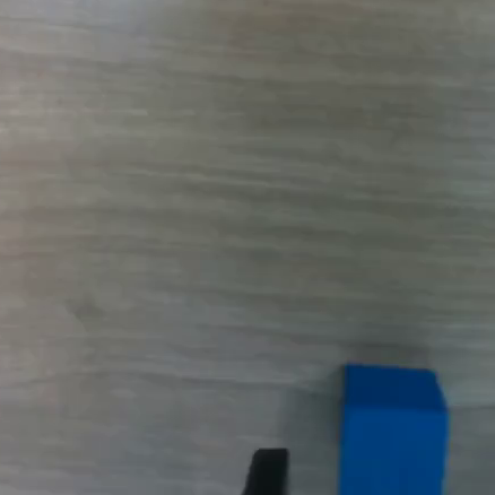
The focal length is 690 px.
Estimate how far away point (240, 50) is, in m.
0.170
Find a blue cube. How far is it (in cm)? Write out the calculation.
Pixel: (392, 432)
Endpoints: (340, 429), (447, 433)
Apparent size = √((447 − 340)² + (433 − 429)²) = 107 px
Physical size ≈ 2.5 cm
Distance = focal length × physical size / apparent size = 690 × 2.5 / 107 = 16.1 cm
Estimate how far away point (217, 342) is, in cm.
18.7
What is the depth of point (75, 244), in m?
0.181
